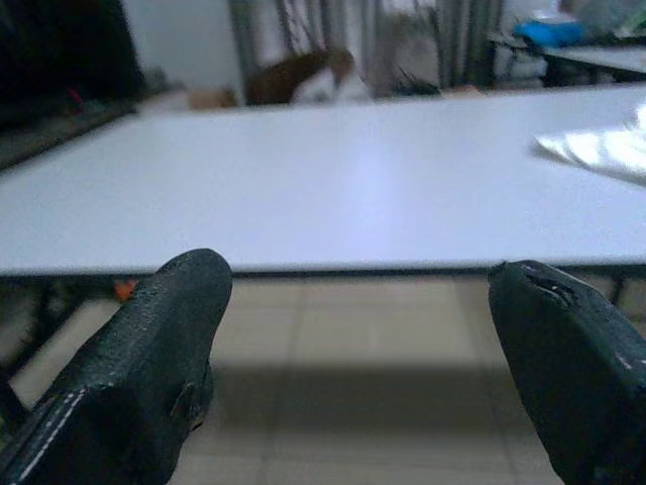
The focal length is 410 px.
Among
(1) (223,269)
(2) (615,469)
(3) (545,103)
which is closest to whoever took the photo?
(2) (615,469)

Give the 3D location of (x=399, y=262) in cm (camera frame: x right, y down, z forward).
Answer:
(7.0, 2.0, 39.5)

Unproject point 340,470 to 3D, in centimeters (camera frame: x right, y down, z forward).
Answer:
(3.2, 51.2, 91.8)

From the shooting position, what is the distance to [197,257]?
0.310 feet

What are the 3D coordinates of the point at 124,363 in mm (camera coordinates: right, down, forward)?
(-29, 18, 59)

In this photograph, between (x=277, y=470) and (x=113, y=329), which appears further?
(x=277, y=470)

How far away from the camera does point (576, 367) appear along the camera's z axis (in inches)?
2.69

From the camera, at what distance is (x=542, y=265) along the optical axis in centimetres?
9.0

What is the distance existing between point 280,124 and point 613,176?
61.1 centimetres

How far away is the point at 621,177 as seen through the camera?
0.49m

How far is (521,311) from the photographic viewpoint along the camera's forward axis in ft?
0.28

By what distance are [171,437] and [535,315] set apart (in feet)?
0.23

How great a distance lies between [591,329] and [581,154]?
0.55 metres

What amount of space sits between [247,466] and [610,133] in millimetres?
954

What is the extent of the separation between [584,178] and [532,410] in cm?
52.3

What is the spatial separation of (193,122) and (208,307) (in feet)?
3.05

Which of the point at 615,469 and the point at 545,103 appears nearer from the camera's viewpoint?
the point at 615,469

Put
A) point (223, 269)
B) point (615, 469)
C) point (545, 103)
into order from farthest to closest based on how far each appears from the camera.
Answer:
1. point (545, 103)
2. point (223, 269)
3. point (615, 469)

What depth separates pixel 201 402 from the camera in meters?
0.08

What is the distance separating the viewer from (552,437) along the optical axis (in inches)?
2.99

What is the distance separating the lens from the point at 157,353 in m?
0.06

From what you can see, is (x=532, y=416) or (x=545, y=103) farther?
(x=545, y=103)

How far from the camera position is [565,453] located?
7.3 cm
